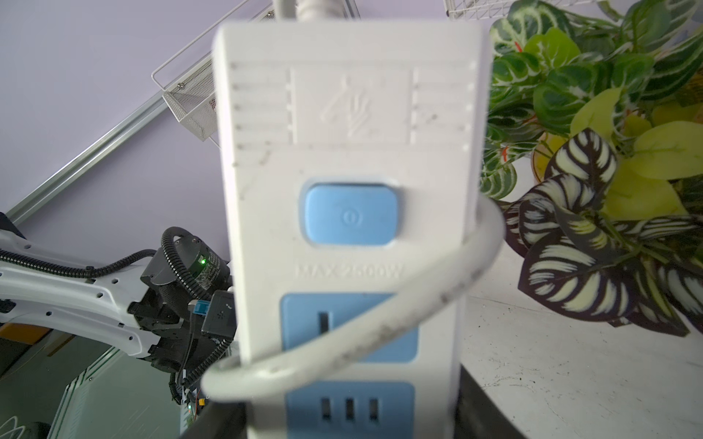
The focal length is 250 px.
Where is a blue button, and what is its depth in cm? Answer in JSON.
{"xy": [350, 215], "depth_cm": 5.4}
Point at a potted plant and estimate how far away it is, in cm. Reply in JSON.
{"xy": [606, 226], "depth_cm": 16.9}
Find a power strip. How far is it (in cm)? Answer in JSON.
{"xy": [352, 104], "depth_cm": 5.1}
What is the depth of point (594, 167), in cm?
17.1
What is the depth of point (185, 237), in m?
0.287
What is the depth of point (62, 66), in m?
0.486
